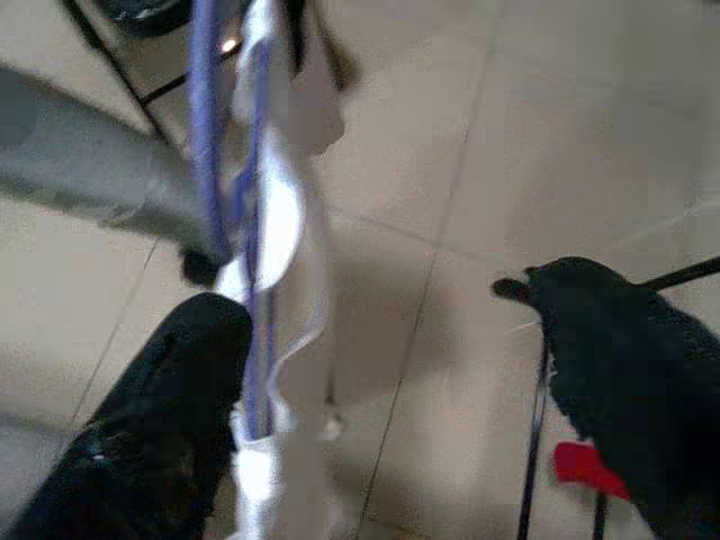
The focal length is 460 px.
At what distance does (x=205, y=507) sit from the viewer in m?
0.068

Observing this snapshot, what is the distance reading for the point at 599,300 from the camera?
78mm

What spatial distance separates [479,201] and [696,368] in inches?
38.06

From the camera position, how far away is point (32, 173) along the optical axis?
30.8 centimetres

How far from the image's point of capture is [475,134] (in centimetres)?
104.4

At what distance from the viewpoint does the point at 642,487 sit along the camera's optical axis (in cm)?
6.7

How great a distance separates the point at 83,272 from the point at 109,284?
57mm

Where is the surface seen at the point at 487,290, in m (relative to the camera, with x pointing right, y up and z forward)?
(0.263, -0.053, 0.934)

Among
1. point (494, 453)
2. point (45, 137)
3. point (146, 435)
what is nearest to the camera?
point (146, 435)

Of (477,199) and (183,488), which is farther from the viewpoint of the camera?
(477,199)

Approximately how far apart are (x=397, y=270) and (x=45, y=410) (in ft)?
2.301

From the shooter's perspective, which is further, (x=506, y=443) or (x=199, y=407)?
(x=506, y=443)

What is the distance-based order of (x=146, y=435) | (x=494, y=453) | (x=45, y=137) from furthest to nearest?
(x=494, y=453), (x=45, y=137), (x=146, y=435)

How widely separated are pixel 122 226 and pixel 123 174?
5.7cm

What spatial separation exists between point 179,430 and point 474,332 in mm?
885

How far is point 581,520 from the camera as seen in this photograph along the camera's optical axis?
0.821 meters

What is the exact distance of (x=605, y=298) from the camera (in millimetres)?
78

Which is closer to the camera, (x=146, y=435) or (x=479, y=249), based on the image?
(x=146, y=435)

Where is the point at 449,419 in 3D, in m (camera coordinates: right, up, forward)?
(0.169, -0.292, 0.858)

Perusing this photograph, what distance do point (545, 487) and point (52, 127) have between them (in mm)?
920

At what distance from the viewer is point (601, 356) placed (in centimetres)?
7.3

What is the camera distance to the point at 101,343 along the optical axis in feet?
2.805

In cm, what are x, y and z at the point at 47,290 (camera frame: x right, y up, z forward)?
(-61.0, -5.0, 87.6)
